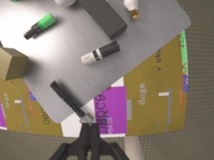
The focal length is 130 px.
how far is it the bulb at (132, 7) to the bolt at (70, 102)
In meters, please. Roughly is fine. Roughly 0.20m
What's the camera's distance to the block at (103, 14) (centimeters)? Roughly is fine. Roughly 18cm
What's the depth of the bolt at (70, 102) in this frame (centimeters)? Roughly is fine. Roughly 22cm
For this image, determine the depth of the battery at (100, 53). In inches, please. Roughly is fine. Roughly 8in
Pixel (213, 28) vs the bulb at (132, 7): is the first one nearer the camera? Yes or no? No
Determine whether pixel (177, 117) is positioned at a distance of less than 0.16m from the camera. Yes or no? No
